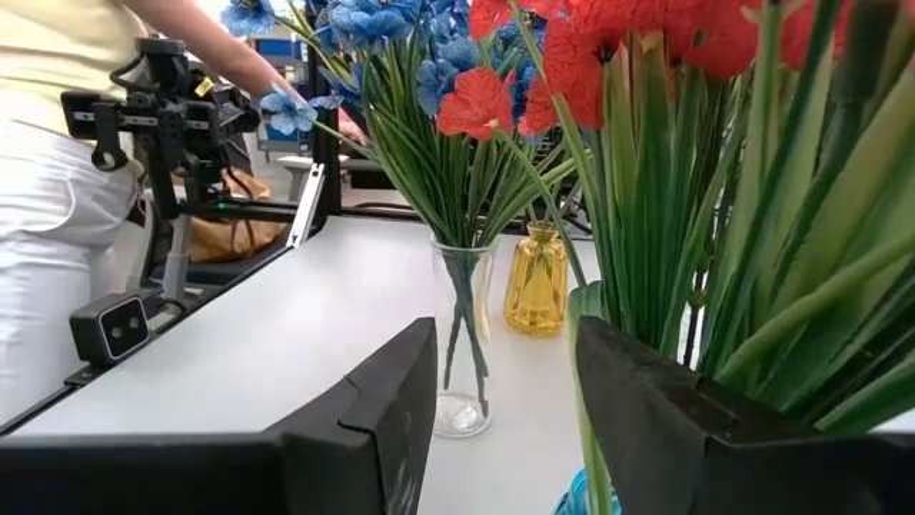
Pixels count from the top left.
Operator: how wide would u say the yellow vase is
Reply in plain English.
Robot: The breadth of the yellow vase is about 5.5 centimeters.
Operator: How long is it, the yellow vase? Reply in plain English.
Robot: The longest side of the yellow vase is approximately 11.3 centimeters.
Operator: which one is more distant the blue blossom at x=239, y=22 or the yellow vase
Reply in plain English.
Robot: Of the two, the blue blossom at x=239, y=22 and the yellow vase, the farther is the yellow vase.
